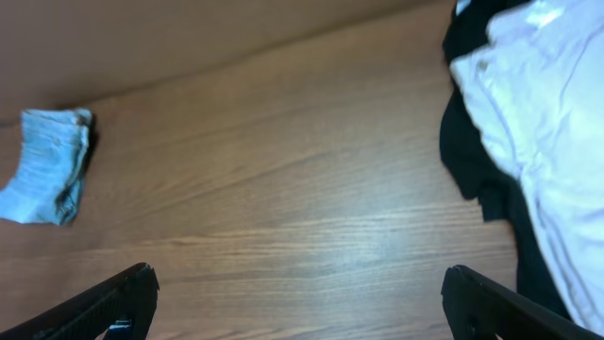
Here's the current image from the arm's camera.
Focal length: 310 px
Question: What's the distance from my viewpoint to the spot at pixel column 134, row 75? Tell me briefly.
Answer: I'd estimate 27.4 inches.

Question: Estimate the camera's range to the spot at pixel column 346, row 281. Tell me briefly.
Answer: I'd say 18.8 inches.

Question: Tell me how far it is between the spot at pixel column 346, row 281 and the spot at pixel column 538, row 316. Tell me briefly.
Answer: Just about 17.4 inches.

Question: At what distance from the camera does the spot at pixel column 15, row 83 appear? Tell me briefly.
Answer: Around 26.9 inches.

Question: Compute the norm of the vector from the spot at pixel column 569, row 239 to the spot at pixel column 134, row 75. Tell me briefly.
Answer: approx 32.9 inches

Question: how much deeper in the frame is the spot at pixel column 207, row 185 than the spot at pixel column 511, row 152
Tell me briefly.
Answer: Looks like 7.3 inches.

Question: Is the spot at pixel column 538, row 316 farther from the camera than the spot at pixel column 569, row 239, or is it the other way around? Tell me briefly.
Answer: I'd go with the spot at pixel column 569, row 239.

